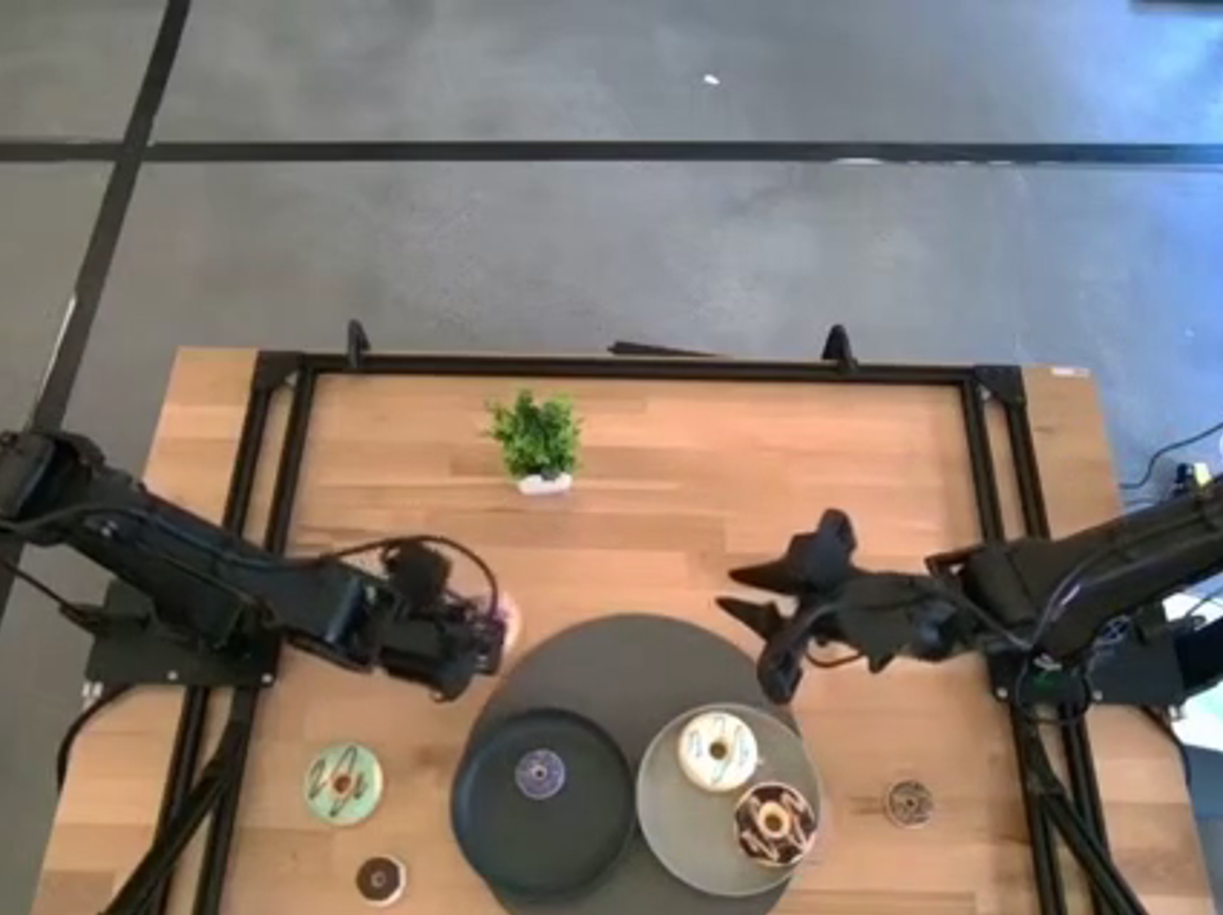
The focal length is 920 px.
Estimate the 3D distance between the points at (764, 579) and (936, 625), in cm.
19.3
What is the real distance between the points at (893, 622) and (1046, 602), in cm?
12.6
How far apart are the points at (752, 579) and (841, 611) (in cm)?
11.9
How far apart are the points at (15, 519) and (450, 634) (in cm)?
34.1
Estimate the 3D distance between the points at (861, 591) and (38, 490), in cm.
63.1
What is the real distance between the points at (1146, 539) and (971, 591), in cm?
13.1
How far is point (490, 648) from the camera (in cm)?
89.3
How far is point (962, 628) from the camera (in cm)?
69.7
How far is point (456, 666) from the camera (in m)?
0.81
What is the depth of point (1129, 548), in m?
0.69
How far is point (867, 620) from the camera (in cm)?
68.0
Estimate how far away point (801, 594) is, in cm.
73.2
